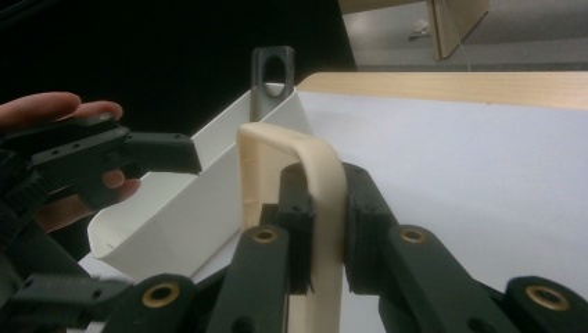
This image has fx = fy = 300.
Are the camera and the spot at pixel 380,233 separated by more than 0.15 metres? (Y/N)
N
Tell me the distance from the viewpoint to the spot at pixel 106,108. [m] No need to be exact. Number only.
0.21
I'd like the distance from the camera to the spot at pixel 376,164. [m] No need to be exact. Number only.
0.35
